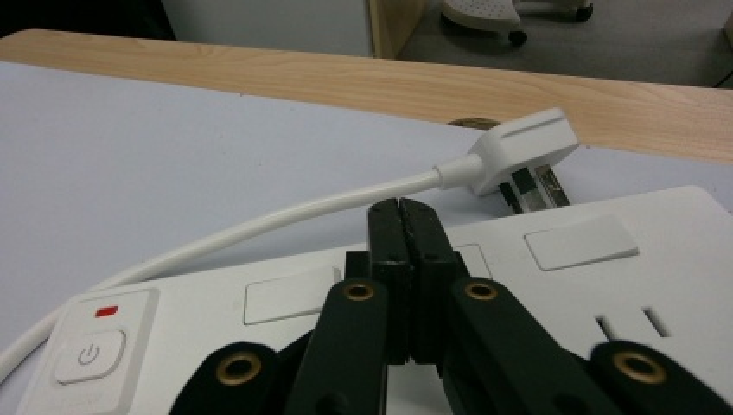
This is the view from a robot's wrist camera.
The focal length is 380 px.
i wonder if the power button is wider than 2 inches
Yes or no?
no
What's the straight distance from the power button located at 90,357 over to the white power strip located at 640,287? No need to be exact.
6 inches
